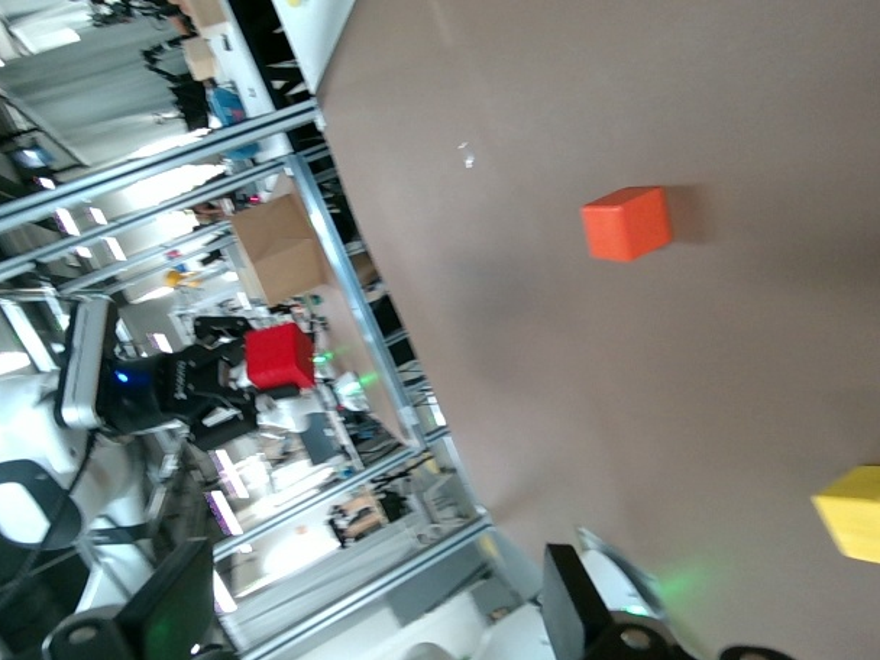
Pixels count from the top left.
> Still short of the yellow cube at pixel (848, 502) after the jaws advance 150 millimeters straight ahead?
yep
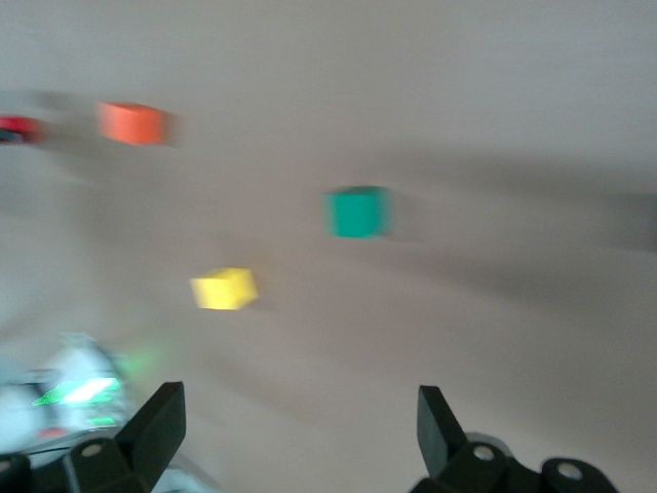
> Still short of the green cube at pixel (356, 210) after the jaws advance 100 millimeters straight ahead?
yep
